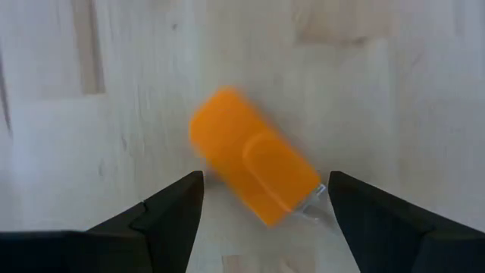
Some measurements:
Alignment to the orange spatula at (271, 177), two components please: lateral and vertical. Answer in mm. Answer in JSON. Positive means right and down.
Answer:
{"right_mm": 2, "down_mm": -3}
